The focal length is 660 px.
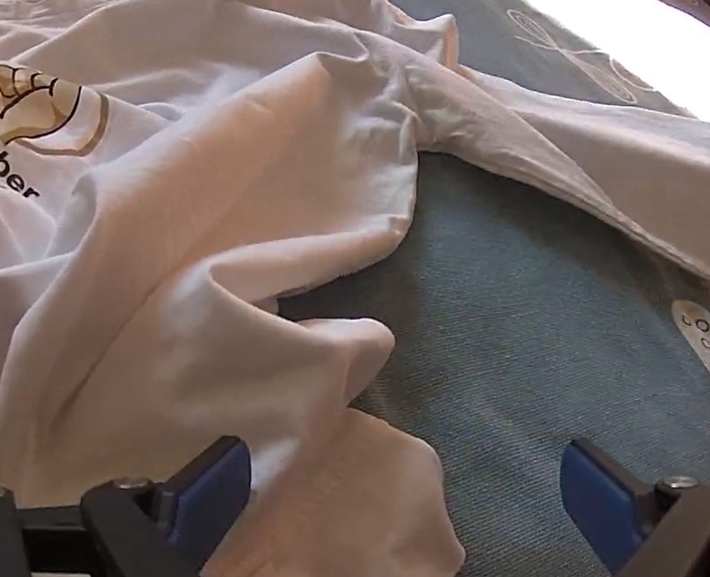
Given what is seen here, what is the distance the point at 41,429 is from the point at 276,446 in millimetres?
65

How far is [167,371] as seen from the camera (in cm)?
17.0

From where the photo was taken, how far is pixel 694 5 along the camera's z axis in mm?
720

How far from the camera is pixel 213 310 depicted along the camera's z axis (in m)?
0.174

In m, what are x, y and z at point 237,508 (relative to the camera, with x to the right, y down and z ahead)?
(-0.024, 0.043, 0.124)

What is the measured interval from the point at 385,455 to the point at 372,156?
0.454ft

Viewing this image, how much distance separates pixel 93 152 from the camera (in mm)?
259

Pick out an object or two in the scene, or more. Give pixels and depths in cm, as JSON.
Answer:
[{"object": "blue-grey bed cover", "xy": [547, 362], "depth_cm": 27.1}, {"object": "white long-sleeved shirt", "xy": [107, 248], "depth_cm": 17.1}]

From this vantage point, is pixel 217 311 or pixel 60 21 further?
pixel 60 21

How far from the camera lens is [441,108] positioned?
31.7 centimetres

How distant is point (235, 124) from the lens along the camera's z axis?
0.746 feet

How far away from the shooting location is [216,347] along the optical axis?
0.172m

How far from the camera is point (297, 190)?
0.815ft

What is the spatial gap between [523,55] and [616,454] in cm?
30.9

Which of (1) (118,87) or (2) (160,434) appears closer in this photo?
(2) (160,434)

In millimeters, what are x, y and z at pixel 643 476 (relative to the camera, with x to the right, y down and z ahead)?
(120, 79, 248)

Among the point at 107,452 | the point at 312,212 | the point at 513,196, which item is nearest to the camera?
the point at 107,452

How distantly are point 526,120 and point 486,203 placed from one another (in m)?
0.052
